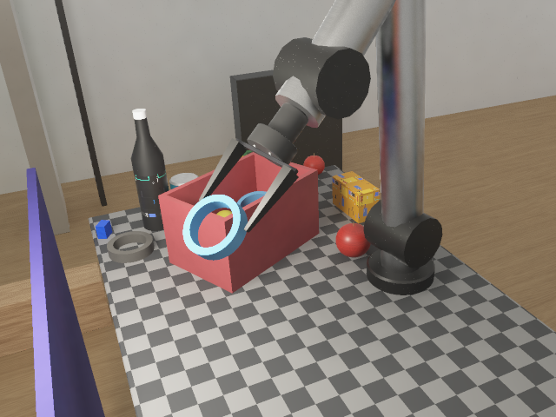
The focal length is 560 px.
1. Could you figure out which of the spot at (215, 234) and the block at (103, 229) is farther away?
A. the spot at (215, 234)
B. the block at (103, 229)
B
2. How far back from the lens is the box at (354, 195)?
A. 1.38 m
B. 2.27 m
A
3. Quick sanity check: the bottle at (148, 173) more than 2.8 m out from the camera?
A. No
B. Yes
A
